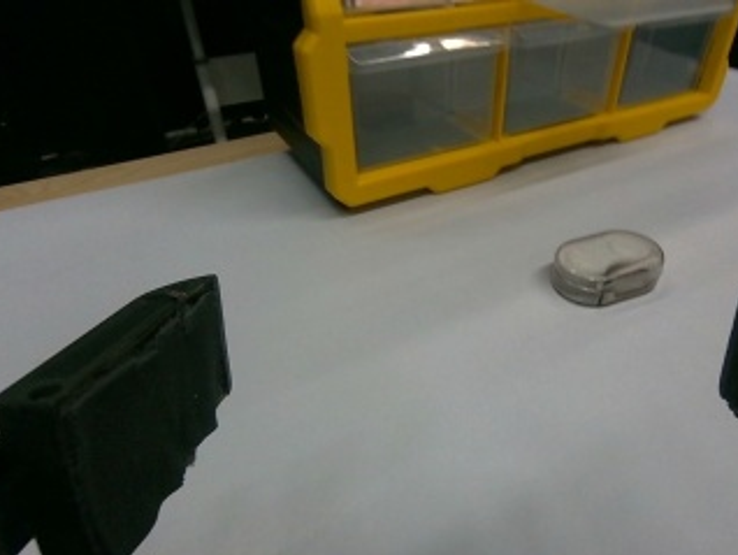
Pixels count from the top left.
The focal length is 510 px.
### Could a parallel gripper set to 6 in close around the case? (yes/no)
yes

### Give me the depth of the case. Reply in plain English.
The camera sees the case at a depth of 10.6 in.

